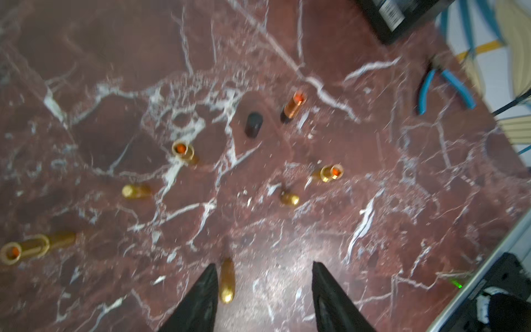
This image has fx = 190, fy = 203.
**What two moves in the plane normal to the approach direction would put the TCP in line with the black cap located at (255, 119)? Give it in mm. Number only. Positive means left and down.**
12, -31

**how far ahead of the gripper tips is the black cap located at (255, 119) along its axis
Give it in mm. Number only.**
171

